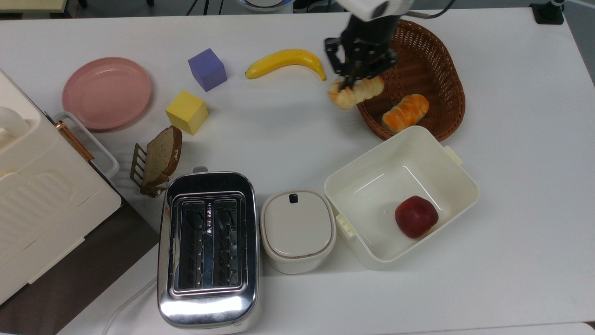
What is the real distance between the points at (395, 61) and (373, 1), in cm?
16.1
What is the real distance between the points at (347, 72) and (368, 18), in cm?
15.9
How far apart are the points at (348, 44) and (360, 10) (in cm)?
11.6
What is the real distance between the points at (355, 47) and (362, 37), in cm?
3.3
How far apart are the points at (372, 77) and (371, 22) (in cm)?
12.6
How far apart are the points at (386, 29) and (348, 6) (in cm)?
8.6
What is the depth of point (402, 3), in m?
0.591
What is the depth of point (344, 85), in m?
0.749
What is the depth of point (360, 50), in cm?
67.9
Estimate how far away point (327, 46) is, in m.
0.683
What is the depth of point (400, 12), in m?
0.604
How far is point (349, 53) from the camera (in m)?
0.694
